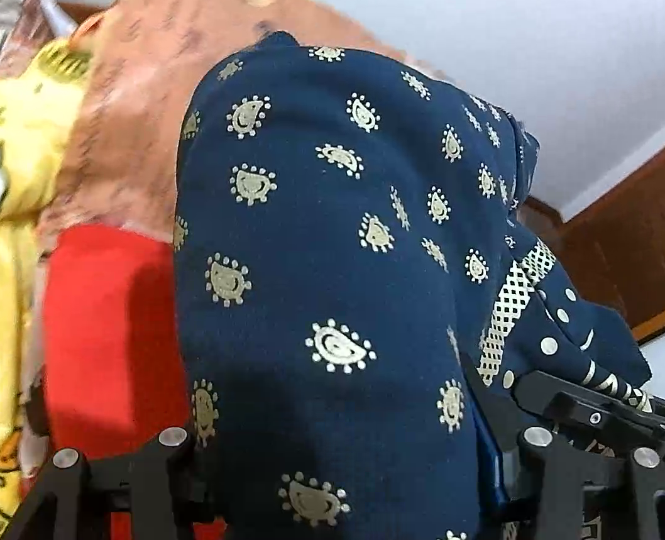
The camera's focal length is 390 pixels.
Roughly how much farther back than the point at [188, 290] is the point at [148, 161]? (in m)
0.213 m

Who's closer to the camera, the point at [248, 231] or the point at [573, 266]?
the point at [248, 231]

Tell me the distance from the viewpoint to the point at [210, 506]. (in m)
0.068 m

